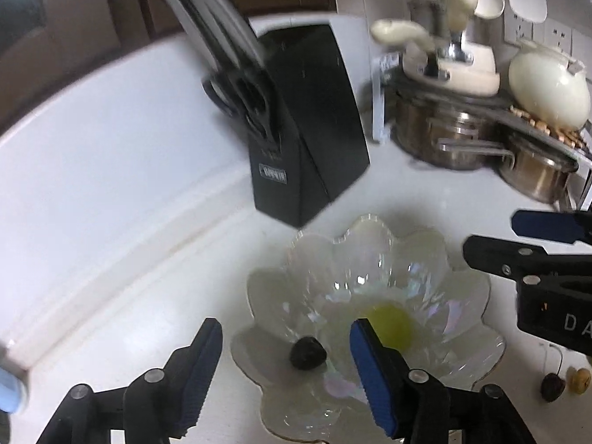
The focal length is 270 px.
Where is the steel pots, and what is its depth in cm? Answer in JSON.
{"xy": [456, 139], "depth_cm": 33.1}
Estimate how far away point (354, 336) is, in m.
0.104
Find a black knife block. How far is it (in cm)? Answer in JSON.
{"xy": [311, 131], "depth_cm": 26.0}
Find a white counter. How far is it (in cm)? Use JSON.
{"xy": [127, 330], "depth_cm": 27.1}
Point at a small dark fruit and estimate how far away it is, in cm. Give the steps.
Position in the image: (307, 352)
Edge pixels: (291, 364), (321, 344)
Size in the image = sqrt((321 - 291)^2 + (364 - 344)^2) = 36 px
True size: about 2.8 cm
Depth = focal length * true size / size in the image = 270 * 2.8 / 36 = 21.0 cm
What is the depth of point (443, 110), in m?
0.322
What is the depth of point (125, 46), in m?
0.198
